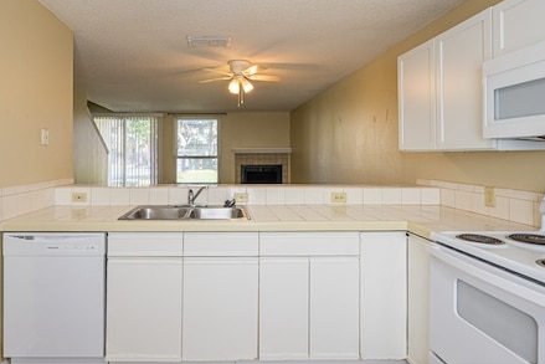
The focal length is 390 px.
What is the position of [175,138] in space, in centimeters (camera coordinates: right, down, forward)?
(-192, -86, 757)

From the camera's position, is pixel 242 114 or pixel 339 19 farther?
pixel 242 114

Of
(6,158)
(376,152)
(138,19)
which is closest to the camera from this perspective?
(6,158)

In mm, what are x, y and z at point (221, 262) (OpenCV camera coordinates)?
(-280, 434, 2102)

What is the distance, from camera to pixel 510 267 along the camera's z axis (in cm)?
140

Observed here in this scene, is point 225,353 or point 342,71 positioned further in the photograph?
point 342,71

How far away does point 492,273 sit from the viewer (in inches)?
57.1

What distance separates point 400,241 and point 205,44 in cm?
216

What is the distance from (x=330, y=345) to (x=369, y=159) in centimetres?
236

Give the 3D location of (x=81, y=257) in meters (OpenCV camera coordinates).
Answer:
(-1.02, 0.40, 2.00)

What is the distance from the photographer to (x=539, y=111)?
157cm

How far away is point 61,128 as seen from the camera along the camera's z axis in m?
2.79

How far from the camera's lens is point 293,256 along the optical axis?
215 cm

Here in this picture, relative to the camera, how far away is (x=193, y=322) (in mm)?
2100

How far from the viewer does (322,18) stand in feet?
8.95

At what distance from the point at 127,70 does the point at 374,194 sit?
293 centimetres

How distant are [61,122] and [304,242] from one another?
202 cm

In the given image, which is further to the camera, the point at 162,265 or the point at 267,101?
the point at 267,101

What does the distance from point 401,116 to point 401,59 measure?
15.2 inches

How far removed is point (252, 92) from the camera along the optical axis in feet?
18.4

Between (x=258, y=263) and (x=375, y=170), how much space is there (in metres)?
2.25

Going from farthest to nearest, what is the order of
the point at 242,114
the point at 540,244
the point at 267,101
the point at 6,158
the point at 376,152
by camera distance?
1. the point at 242,114
2. the point at 267,101
3. the point at 376,152
4. the point at 6,158
5. the point at 540,244

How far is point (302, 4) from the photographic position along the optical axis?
248cm
